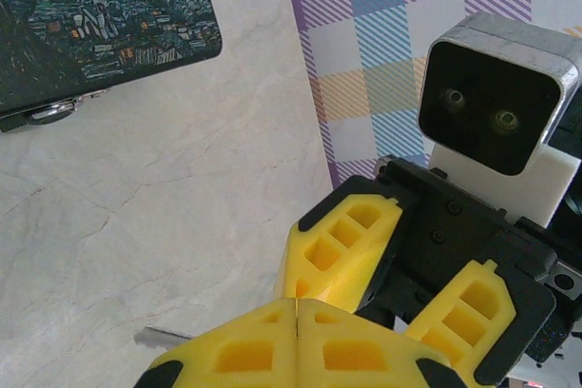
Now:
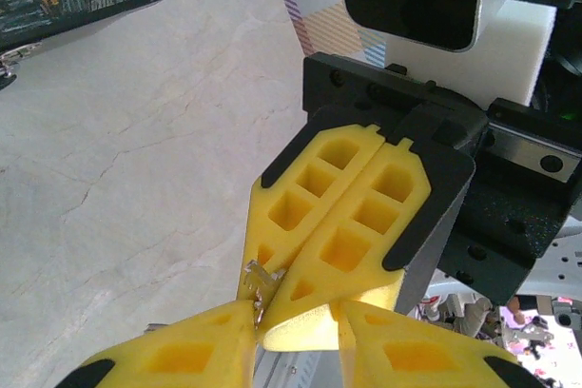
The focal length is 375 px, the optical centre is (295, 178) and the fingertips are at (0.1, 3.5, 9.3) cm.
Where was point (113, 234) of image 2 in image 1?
[123, 263]
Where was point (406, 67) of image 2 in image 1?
[447, 173]
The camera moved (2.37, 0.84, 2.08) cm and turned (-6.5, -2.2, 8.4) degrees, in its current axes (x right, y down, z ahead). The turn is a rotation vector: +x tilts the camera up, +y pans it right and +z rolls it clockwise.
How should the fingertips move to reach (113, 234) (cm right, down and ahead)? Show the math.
Match in image 1: (123, 263)
Lens distortion: small
Corrected for the turn = (123, 263) rotated by (6.5, 2.2, -8.4) degrees = (154, 240)
Disparity in x = 154 - 113 = 41 px
Pixels from centre = 154 - 295 = -141 px
Depth = (focal length * move right - pixels from centre * move ahead) / disparity = (375 * 2.37 - (-141) * 2.08) / 41 = (888.75 - (-293.28)) / 41 = 1182.03 / 41 = 28.8 cm
Right of the camera: about -14.1 cm
Down from the camera: about 4.4 cm
From the fingertips = (right, down, depth) - fingertips = (-14.1, 4.4, 28.8) - (0.1, 3.5, 9.3) = (-14.2, 0.9, 19.5) cm
Would the fingertips close on that exact spot? no
